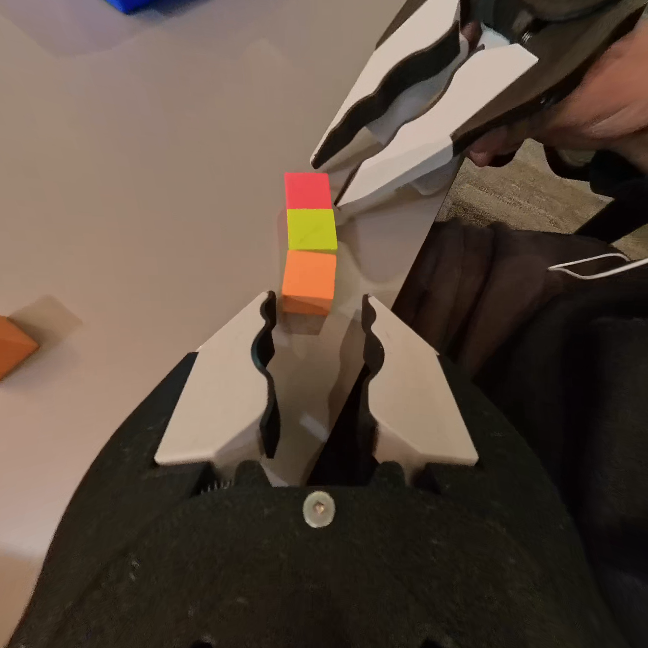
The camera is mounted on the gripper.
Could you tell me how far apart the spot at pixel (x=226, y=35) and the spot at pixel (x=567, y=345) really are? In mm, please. 329 mm.
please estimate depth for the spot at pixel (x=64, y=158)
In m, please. 0.171 m.
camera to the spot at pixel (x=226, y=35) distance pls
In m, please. 0.220 m.
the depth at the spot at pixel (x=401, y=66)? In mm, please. 143 mm.
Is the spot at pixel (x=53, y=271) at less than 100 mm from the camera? No.
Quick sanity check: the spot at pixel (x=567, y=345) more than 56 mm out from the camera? Yes.
